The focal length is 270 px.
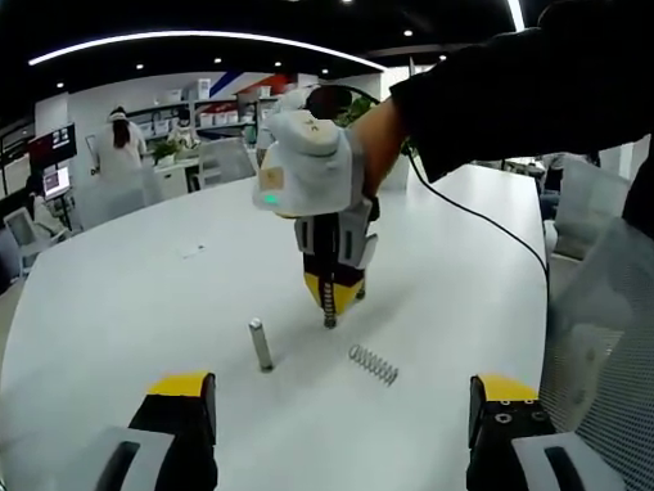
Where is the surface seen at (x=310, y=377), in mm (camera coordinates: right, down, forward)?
(-17, 124, 236)

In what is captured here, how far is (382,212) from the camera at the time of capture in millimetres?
679

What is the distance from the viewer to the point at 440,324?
0.29 meters

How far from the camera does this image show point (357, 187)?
0.21 metres

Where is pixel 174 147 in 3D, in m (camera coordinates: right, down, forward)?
(-1.955, -1.245, 2.906)

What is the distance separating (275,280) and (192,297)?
12.9cm

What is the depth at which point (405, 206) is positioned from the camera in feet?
2.39

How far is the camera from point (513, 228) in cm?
57.4

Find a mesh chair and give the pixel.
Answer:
(637, 357)

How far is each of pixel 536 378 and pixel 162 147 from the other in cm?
376.7

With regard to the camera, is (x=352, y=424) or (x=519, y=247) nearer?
(x=352, y=424)

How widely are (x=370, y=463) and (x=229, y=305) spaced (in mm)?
262

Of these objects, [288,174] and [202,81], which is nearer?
[288,174]

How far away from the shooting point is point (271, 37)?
3.26 meters

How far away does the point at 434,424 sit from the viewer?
17.6 cm

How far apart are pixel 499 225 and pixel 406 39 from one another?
5021 millimetres

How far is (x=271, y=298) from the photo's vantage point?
355 millimetres

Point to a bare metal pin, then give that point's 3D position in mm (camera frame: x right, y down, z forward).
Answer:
(260, 345), at (-61, 88, 227)

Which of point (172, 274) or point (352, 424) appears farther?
point (172, 274)
